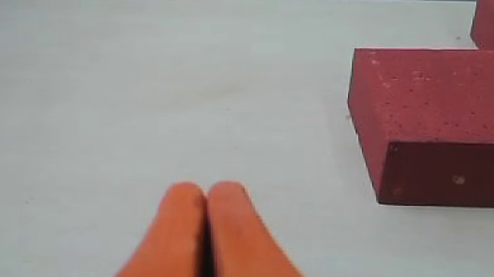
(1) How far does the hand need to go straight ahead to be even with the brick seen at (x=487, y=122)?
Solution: approx. 25.3 cm
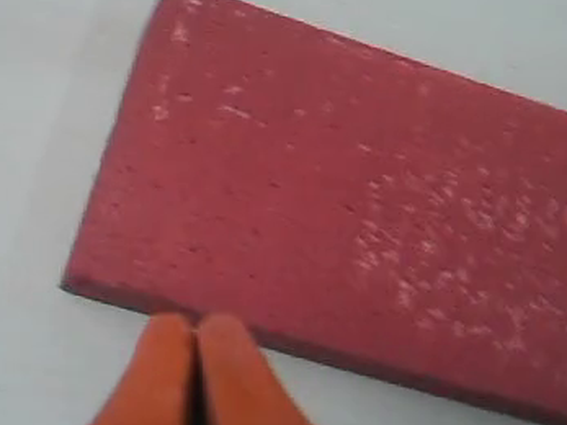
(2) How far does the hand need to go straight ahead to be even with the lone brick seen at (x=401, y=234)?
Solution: approx. 17.3 cm
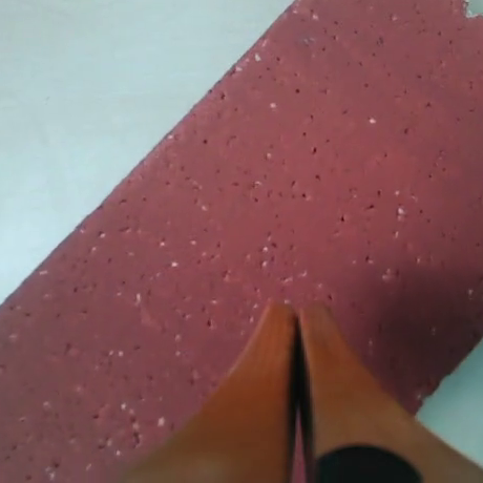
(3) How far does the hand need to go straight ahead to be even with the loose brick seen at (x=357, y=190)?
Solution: approx. 6.8 cm
